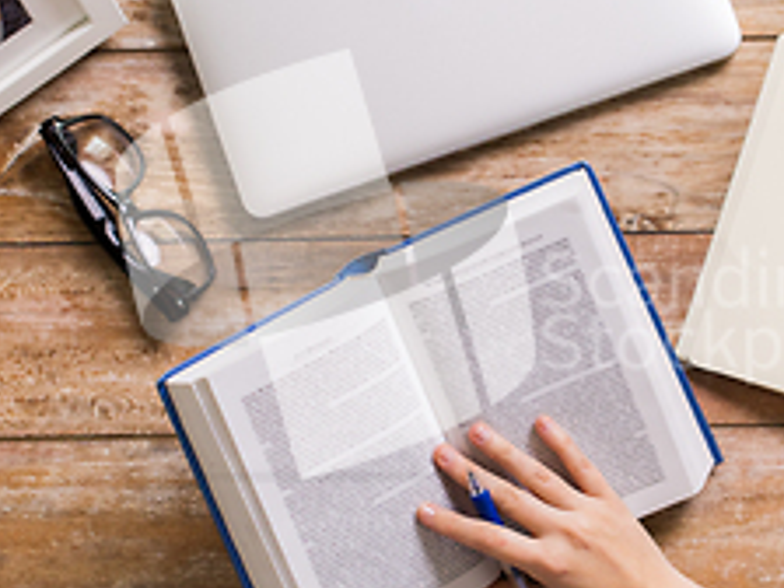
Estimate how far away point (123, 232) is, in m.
1.04
